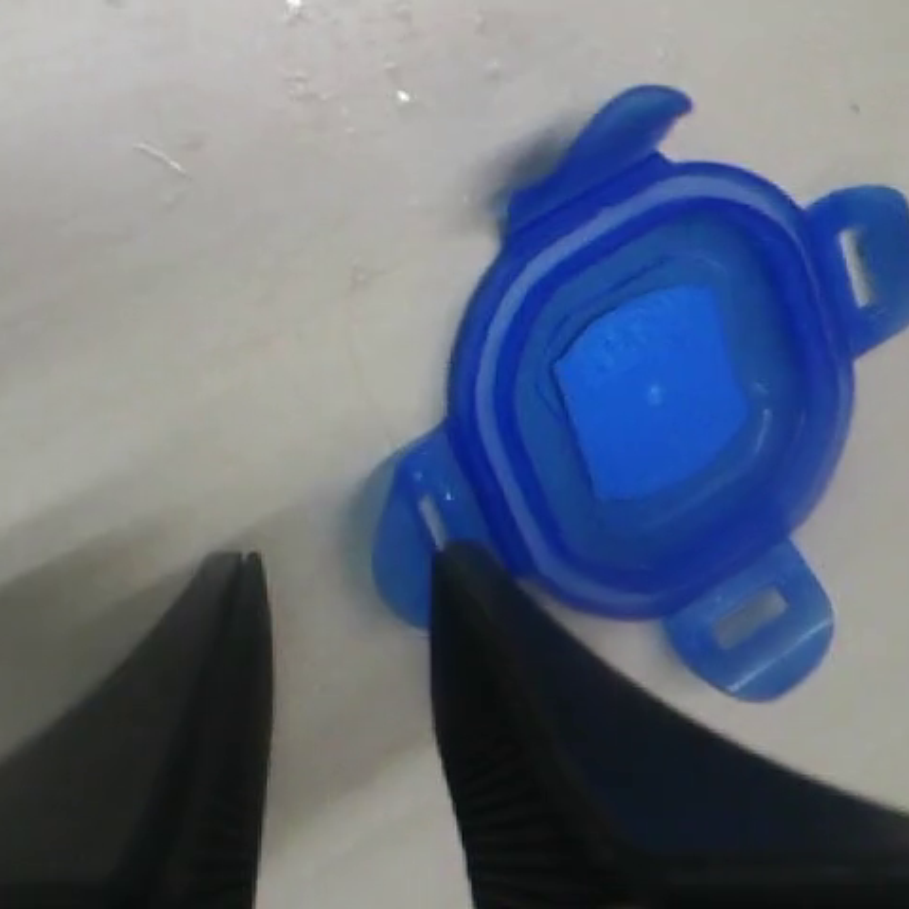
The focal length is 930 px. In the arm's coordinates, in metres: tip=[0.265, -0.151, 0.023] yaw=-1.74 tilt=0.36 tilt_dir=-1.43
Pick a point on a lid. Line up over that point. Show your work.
Lid: at (648, 389)
Spot straight below the gripper: (265, 538)
Gap right in the picture ≈ 0.069 m
Gap up in the picture ≈ 0.023 m
Picture right, in the arm's axes = (cos(yaw), sin(yaw)) = (cos(-1.74), sin(-1.74)) = (-0.168, -0.986)
Picture up, in the arm's axes = (-sin(yaw), cos(yaw)) = (0.986, -0.168)
Move = gap right * picture right + gap up * picture up = 0.069 * (-0.168, -0.986) + 0.023 * (0.986, -0.168) = (0.011, -0.072) m
New position = tip + move = (0.265, -0.151) + (0.011, -0.072) = (0.276, -0.223) m
Distance to move = sqrt(0.011^2 + (-0.072)^2) = 0.073 m
Lined up before moving (within 0.02 m)? 0.073 >= 0.02, so no
